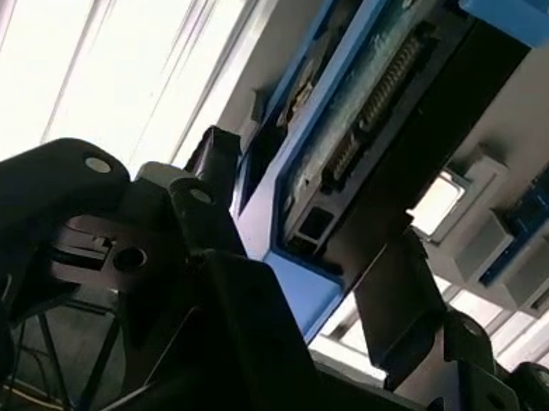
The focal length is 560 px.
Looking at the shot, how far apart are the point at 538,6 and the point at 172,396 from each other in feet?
0.294

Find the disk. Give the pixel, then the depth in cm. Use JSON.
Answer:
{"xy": [385, 114], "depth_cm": 11.9}

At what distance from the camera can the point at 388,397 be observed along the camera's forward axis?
0.092 meters

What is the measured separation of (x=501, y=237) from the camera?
10.98 inches

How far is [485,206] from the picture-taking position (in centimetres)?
29.3

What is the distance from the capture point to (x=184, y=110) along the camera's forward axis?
0.929 feet

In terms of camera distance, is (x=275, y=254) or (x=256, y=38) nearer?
(x=275, y=254)

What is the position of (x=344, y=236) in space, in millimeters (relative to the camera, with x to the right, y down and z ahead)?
(17, 7, 132)

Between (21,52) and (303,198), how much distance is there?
8.00 inches

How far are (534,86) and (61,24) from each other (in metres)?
0.223

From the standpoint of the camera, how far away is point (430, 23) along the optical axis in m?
0.111

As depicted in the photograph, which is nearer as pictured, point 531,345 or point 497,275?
point 497,275

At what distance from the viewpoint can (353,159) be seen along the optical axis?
123 mm

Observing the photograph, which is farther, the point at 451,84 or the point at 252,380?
the point at 451,84

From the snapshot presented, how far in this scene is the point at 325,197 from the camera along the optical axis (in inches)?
5.02

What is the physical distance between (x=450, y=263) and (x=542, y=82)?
103 millimetres

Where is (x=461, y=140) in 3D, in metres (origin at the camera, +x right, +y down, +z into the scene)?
(0.040, -0.014, 0.121)

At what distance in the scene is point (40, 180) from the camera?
0.092 m
